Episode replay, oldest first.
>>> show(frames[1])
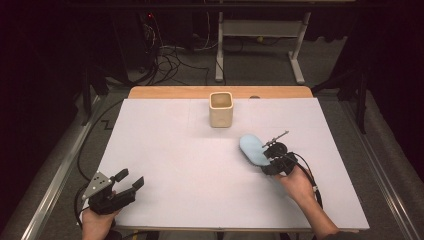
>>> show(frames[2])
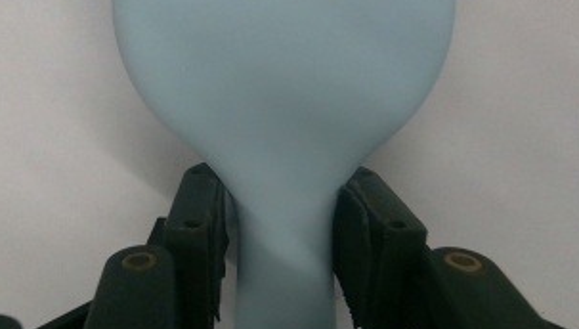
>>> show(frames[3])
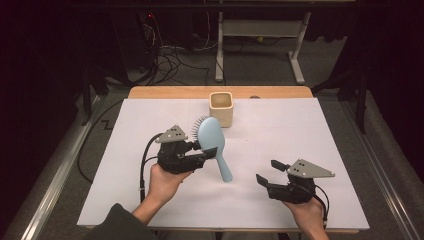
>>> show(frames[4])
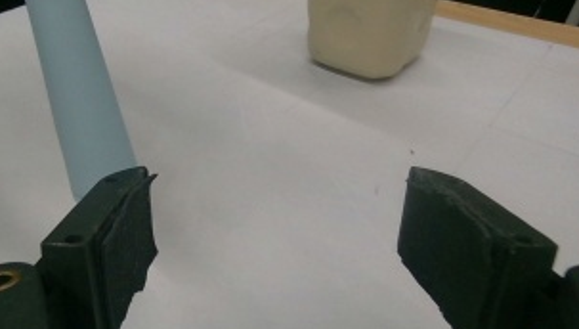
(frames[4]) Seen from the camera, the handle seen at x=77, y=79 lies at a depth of 163 mm.
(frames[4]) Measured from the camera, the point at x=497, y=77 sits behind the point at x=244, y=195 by 99 mm.
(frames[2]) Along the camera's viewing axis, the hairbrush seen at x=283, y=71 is 85 mm out.
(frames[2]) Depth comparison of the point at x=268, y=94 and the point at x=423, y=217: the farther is the point at x=423, y=217.
